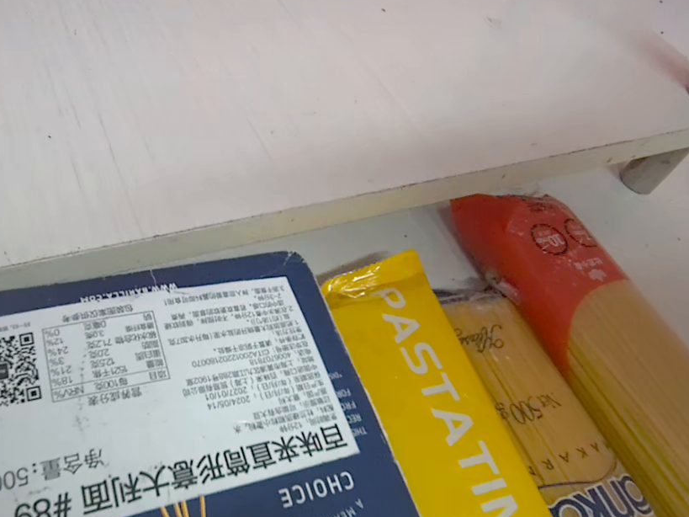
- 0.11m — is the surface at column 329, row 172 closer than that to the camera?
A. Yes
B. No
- B
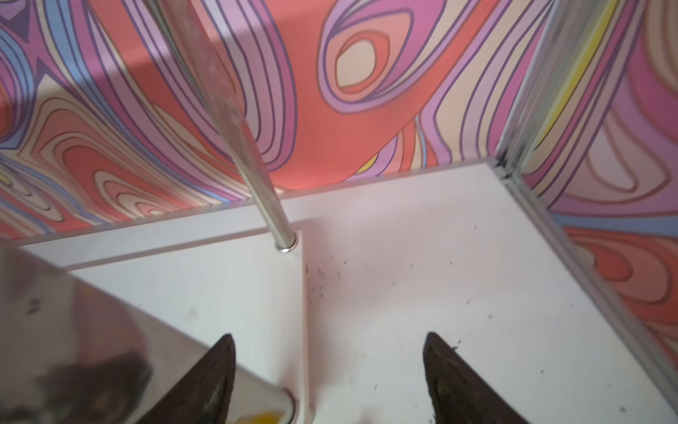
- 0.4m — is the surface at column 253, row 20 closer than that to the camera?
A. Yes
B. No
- A
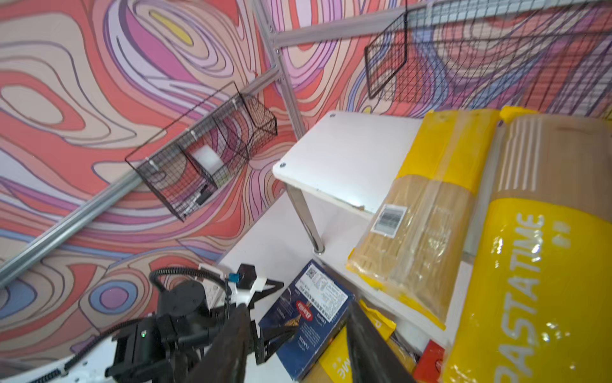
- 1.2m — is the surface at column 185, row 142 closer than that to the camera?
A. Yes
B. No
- A
